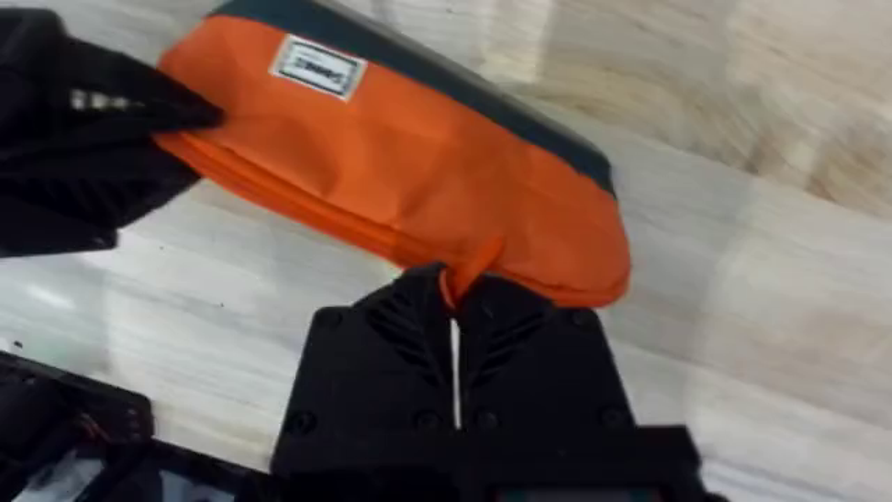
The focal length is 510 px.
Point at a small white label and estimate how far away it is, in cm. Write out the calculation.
Location: (317, 67)
Opposite edges: (279, 53), (358, 81)
Size in the image = sqrt((358 - 279)**2 + (81 - 53)**2) = 84 px
Physical size ~ 3.6 cm
Depth = focal length * physical size / size in the image = 510 * 3.6 / 84 = 21.9 cm
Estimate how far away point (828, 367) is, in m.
0.330
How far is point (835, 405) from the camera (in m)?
0.347
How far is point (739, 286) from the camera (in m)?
0.306
